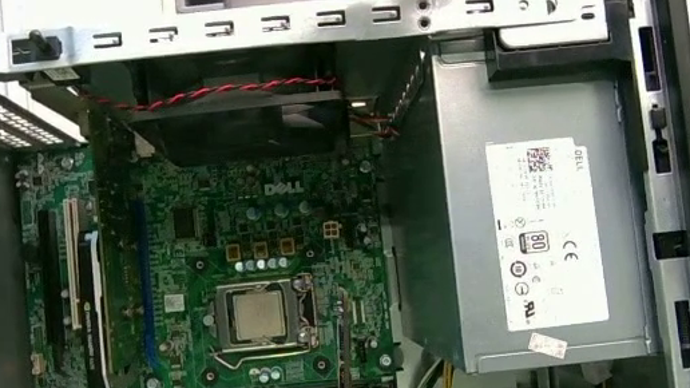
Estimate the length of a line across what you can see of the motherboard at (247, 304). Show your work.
True size ≈ 24.2 cm
Edge pixels: (28, 314), (388, 299)
Size in the image = √((388 - 28)² + (314 - 299)²) = 360 px
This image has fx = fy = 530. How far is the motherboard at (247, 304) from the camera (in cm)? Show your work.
Depth = focal length × true size / size in the image = 530 × 24.2 / 360 = 35.6 cm
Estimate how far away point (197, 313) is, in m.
0.356
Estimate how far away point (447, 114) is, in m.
0.222
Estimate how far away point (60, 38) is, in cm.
20.5
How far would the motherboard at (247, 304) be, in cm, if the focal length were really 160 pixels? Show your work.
Depth = focal length × true size / size in the image = 160 × 24.2 / 360 = 10.8 cm
